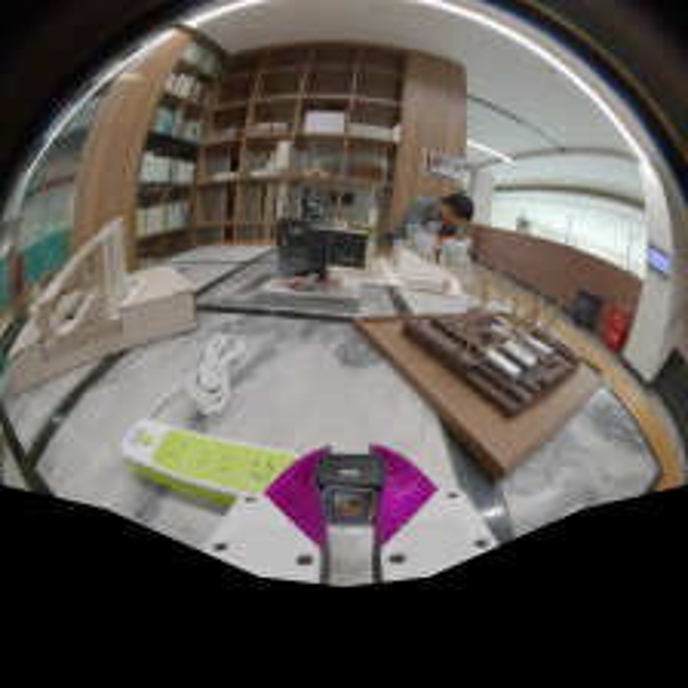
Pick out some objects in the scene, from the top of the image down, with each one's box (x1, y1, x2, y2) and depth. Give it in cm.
1. white box: [304, 111, 347, 135]; 205.1 cm
2. white box: [350, 123, 393, 141]; 278.2 cm
3. black computer monitor: [276, 218, 329, 276]; 80.2 cm
4. white box: [6, 267, 197, 393]; 42.9 cm
5. brown architectural model: [402, 307, 580, 418]; 39.9 cm
6. green power strip: [123, 418, 298, 504]; 20.3 cm

